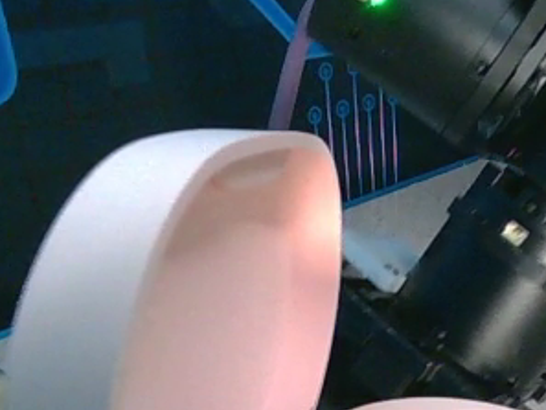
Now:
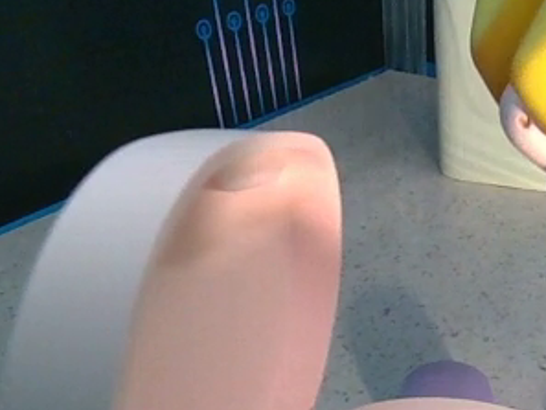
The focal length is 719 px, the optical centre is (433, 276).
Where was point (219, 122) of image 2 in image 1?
hidden
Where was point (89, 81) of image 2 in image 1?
hidden
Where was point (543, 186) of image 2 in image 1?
out of view
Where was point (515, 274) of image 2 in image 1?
out of view
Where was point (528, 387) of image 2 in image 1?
out of view
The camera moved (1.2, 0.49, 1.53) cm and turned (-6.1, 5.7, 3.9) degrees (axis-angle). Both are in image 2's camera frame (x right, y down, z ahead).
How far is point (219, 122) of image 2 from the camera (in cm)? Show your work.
In image 1: hidden, so can't triangulate
Depth by eye ≈ 68.5 cm
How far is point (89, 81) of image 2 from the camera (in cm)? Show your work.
In image 1: hidden, so can't triangulate
Depth by eye ≈ 56.4 cm
